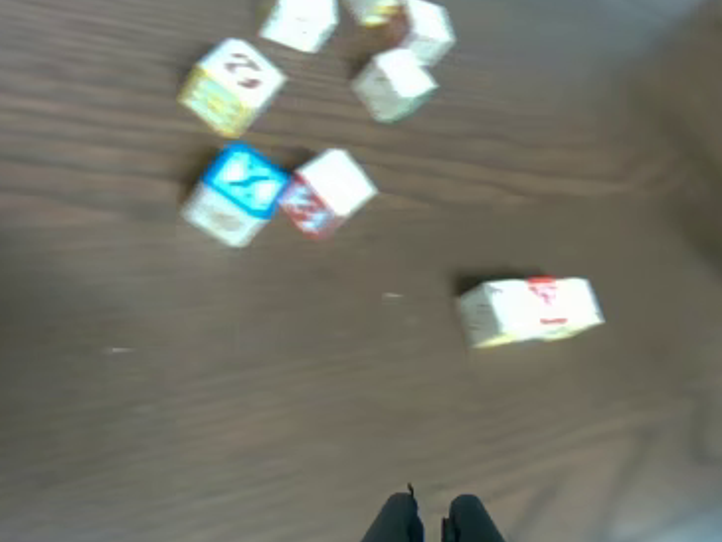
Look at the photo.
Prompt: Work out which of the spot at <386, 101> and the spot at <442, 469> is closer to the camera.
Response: spot at <442, 469>

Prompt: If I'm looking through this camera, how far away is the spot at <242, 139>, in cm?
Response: 34.8

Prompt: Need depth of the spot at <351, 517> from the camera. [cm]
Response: 29.2

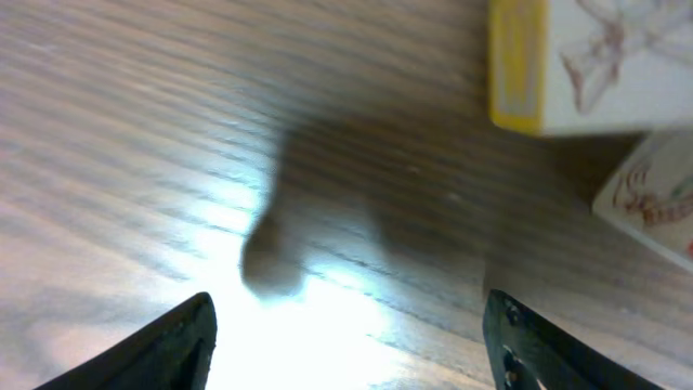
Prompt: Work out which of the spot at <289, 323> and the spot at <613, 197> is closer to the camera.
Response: spot at <613, 197>

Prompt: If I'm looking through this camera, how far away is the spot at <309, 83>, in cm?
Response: 9.4

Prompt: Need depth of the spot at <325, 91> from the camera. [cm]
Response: 9.5

